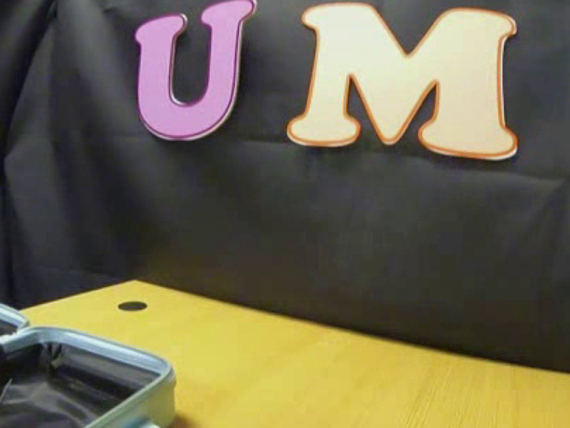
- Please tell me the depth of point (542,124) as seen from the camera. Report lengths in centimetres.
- 61.1 cm
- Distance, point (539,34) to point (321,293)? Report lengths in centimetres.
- 64.5 cm
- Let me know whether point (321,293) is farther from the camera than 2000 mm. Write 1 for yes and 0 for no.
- 0
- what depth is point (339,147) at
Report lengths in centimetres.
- 73.7 cm
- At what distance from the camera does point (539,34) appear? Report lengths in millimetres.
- 615 mm
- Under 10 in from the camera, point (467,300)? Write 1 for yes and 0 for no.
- 0
